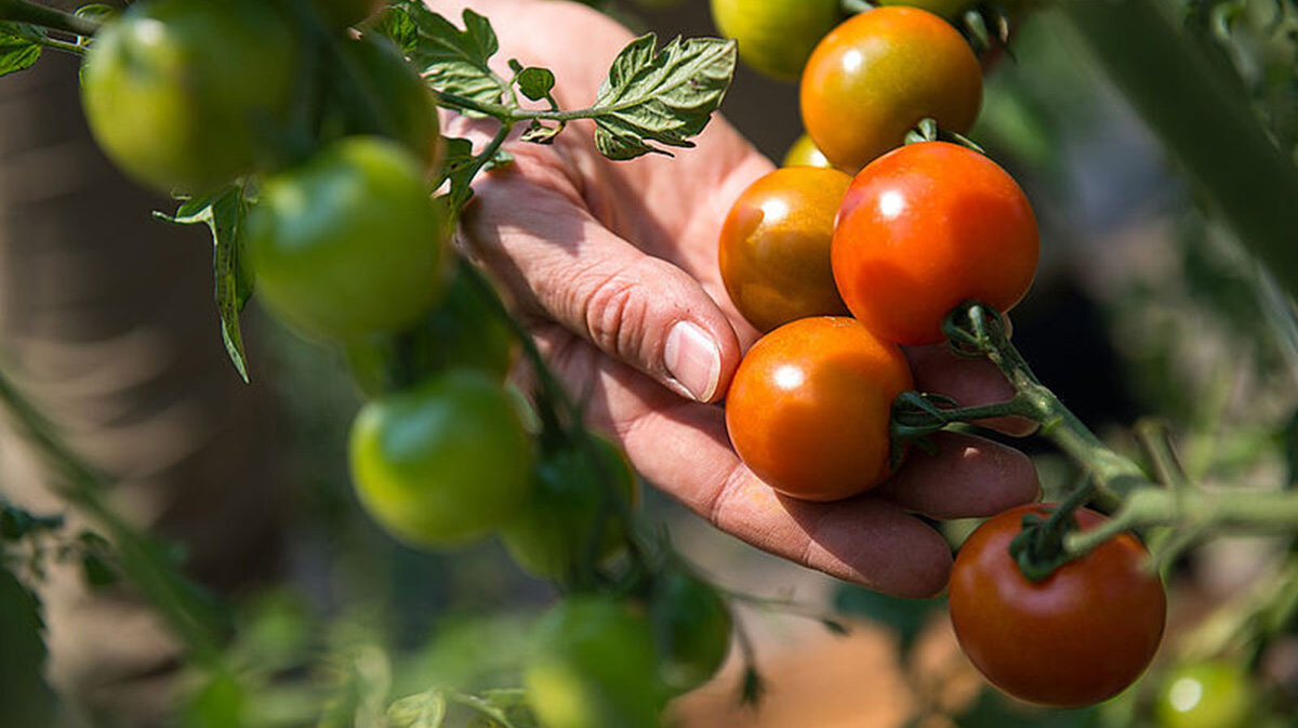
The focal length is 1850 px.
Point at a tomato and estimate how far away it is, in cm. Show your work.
Location: (1056, 614)
Endpoints: (949, 593), (1160, 637)
Apparent size = sqrt((1160 - 949)^2 + (637 - 593)^2) = 216 px
Physical size: about 4.5 cm
Depth = focal length * physical size / apparent size = 1850 * 4.5 / 216 = 38.5 cm
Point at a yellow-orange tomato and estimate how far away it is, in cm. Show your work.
Location: (817, 408)
Endpoints: (781, 492), (855, 319)
Apparent size = sqrt((855 - 781)^2 + (492 - 319)^2) = 188 px
Physical size: about 4.3 cm
Depth = focal length * physical size / apparent size = 1850 * 4.3 / 188 = 42.3 cm
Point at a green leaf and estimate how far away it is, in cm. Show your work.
Location: (222, 260)
Endpoints: (212, 195), (246, 379)
Apparent size = sqrt((246 - 212)^2 + (379 - 195)^2) = 187 px
Physical size: about 3.7 cm
Depth = focal length * physical size / apparent size = 1850 * 3.7 / 187 = 36.6 cm
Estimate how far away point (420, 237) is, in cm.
28.4
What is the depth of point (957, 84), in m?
0.451
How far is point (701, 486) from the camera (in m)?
0.512
